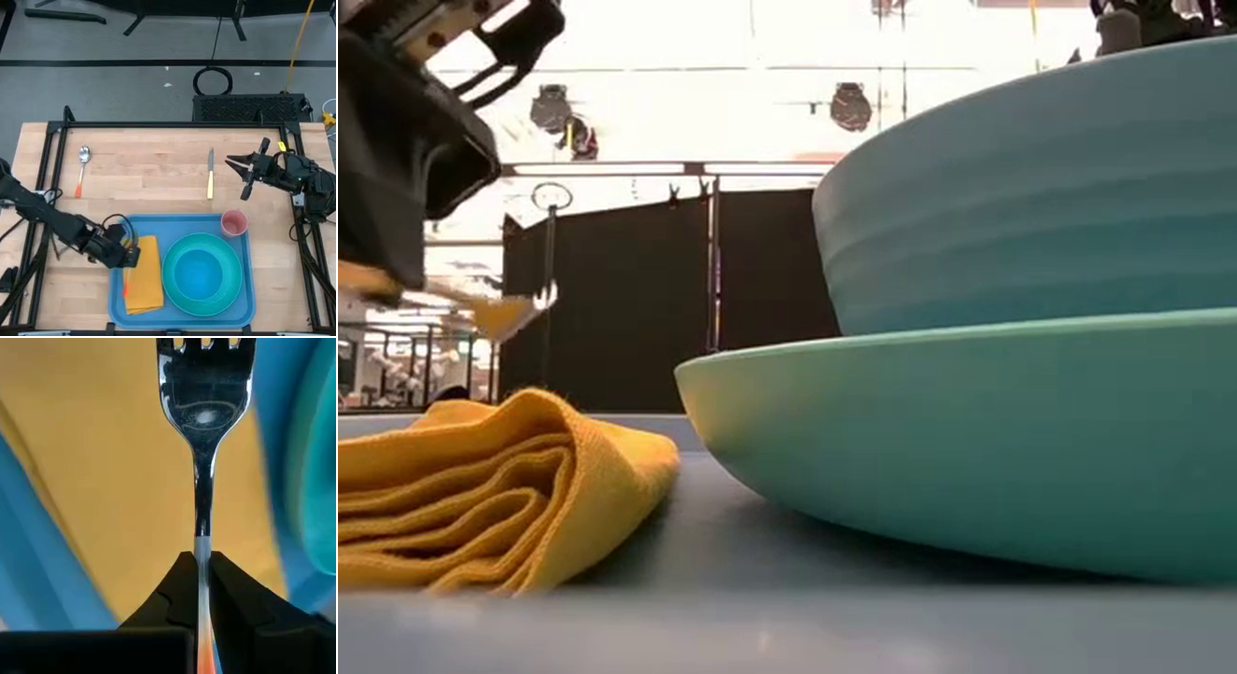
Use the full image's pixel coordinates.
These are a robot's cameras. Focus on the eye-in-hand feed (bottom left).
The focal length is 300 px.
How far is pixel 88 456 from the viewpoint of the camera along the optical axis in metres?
0.144

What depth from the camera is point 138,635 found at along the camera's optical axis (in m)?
0.035

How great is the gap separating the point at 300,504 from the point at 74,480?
15.2 cm

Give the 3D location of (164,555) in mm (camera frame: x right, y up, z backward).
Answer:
(-2, -31, -193)

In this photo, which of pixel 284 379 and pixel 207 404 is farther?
pixel 284 379

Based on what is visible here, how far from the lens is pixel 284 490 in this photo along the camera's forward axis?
0.230 m

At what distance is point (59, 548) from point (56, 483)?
0.037 meters

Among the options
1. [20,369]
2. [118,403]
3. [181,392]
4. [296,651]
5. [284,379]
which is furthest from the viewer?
[284,379]

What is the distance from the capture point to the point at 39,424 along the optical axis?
4.99 inches

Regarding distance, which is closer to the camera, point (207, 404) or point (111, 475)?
point (207, 404)

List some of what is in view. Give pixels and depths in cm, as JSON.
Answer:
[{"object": "fork", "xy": [204, 450], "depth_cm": 9.2}]

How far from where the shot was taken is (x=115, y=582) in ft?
0.582

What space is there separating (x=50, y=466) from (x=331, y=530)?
0.808 feet

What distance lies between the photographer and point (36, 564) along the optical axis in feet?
0.498

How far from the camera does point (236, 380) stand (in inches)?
3.39

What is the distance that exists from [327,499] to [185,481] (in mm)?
147

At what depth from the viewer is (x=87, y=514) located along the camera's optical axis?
152mm

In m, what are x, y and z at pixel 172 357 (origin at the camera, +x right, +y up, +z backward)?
(0.001, 0.041, -0.084)
